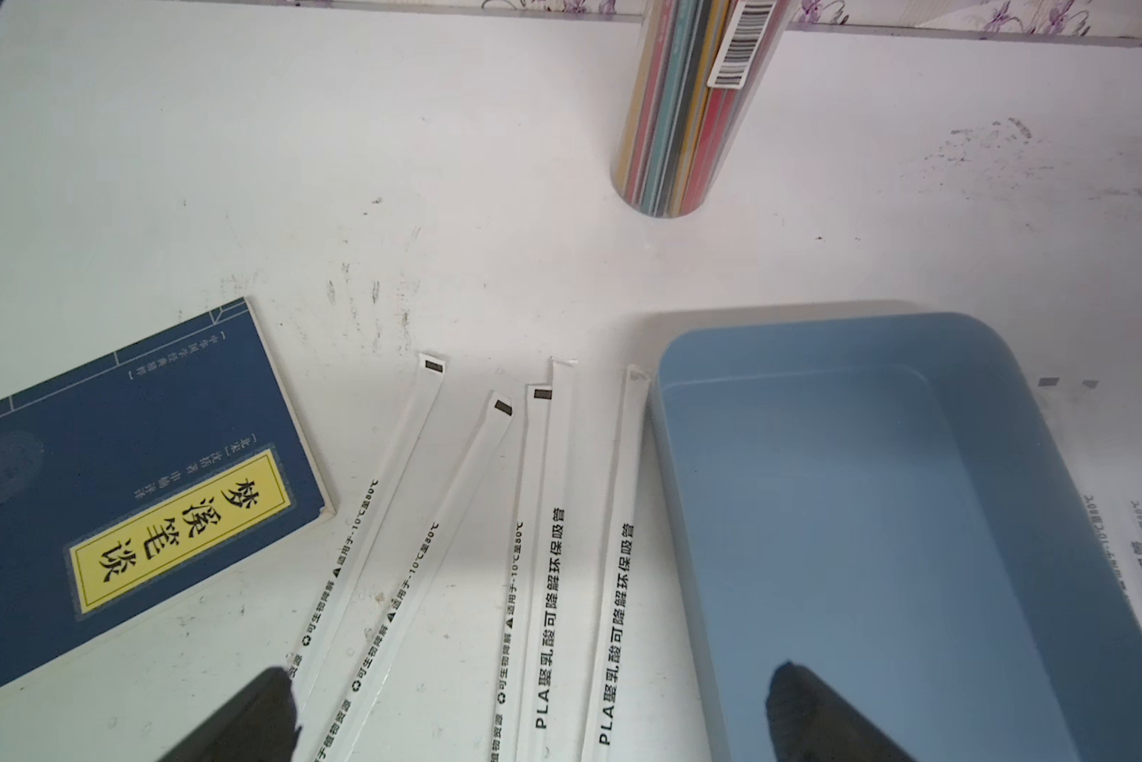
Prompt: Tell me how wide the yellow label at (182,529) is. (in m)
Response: 0.030 metres

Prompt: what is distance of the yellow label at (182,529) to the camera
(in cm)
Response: 21.9 centimetres

